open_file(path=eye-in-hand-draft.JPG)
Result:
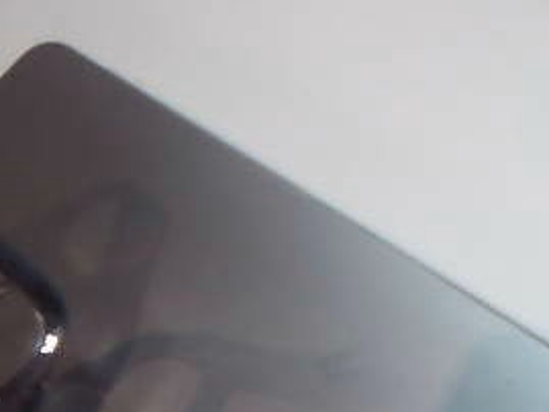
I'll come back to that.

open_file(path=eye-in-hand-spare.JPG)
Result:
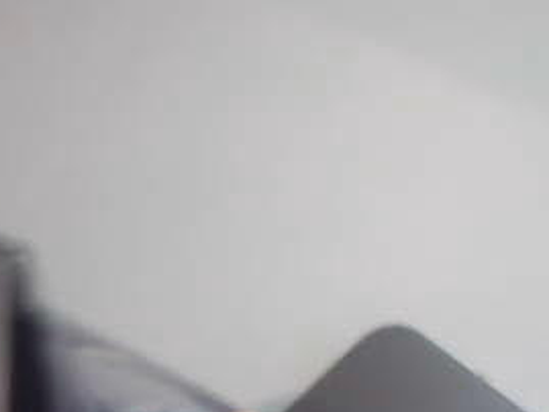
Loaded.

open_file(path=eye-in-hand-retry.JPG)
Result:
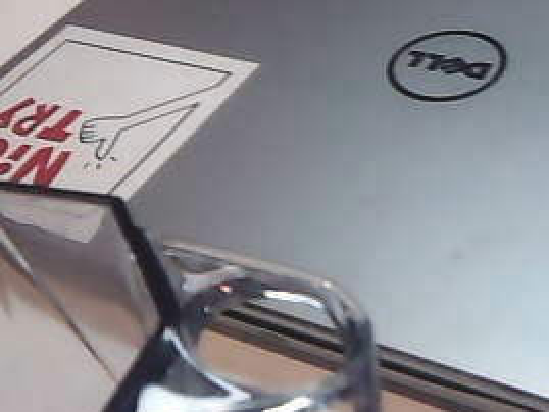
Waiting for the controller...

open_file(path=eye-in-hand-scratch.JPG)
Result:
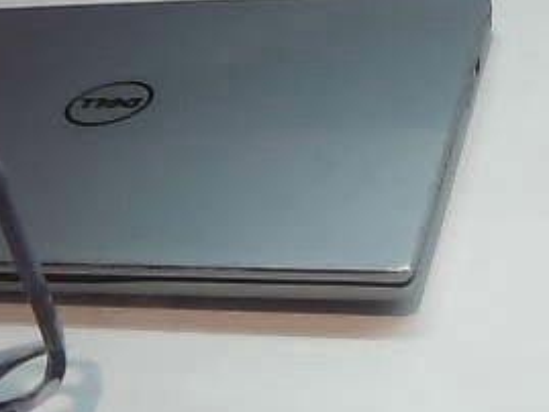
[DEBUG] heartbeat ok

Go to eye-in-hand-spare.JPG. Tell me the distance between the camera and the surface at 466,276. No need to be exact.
Its depth is about 23 cm.

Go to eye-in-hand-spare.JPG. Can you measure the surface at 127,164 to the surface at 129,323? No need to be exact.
Looks like 7 cm.

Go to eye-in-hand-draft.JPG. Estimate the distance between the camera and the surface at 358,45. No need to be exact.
26 cm.

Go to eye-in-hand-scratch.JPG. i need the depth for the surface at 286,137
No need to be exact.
Close to 38 cm.

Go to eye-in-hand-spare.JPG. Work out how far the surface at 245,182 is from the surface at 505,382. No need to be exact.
The distance is about 12 cm.

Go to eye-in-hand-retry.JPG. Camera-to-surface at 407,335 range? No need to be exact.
About 23 cm from the camera.

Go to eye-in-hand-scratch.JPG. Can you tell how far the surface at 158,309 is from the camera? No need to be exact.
I'd say 34 cm.

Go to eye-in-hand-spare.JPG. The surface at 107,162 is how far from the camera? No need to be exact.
Estimated at 33 cm.

